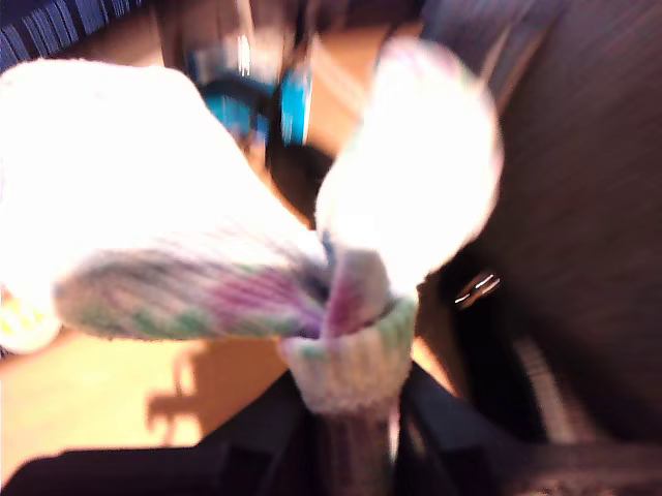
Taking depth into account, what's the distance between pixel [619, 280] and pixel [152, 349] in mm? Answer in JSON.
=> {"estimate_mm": 311}
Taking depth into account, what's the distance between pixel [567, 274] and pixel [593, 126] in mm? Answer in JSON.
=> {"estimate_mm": 83}
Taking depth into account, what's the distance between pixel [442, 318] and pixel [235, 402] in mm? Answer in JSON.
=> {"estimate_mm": 169}
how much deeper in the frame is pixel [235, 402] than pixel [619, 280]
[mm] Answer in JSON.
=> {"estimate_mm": 89}
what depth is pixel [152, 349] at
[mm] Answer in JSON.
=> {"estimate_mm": 351}
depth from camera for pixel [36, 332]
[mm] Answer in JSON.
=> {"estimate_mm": 344}
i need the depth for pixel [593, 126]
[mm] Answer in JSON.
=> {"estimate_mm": 251}
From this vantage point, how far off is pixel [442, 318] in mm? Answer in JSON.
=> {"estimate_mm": 371}
